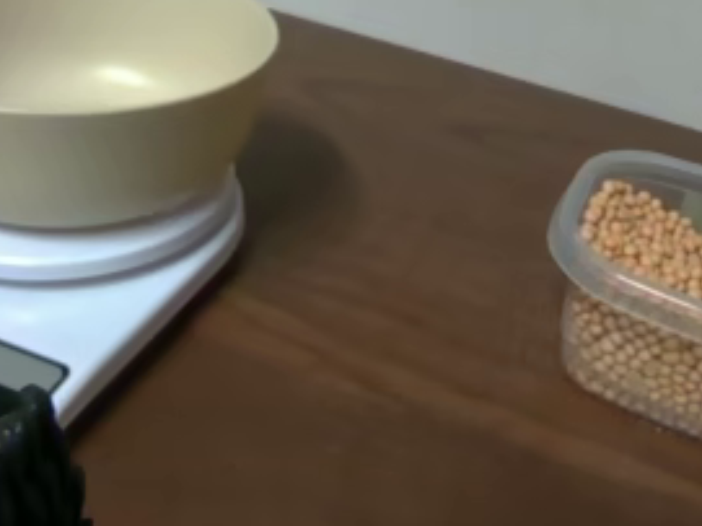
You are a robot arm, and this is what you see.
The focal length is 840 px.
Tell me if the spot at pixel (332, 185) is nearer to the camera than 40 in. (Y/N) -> Y.
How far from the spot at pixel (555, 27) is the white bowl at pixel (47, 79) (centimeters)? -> I'd say 34.2 cm.
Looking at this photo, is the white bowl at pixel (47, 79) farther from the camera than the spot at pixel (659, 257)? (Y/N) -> Y.
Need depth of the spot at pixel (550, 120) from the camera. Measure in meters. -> Around 0.560 m.
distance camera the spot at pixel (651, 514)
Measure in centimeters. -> Approximately 30.6 cm.
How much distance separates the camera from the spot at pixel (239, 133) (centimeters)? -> The depth is 35.4 cm.
